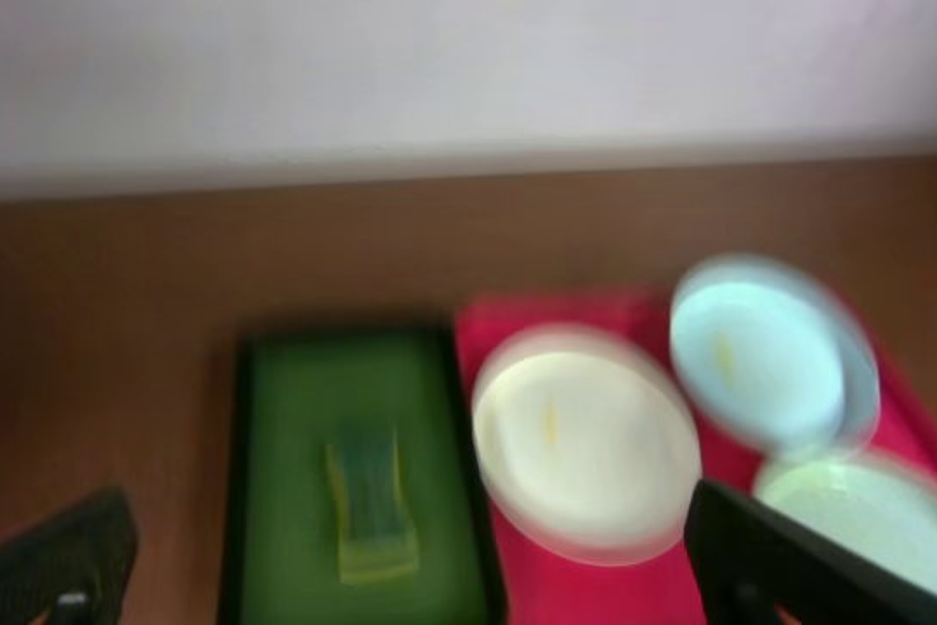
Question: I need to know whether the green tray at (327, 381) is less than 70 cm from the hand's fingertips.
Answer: yes

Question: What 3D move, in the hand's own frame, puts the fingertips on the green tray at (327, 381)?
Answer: left by 7.7 cm; down by 19.9 cm; forward by 34.8 cm

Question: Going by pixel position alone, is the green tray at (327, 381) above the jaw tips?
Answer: yes

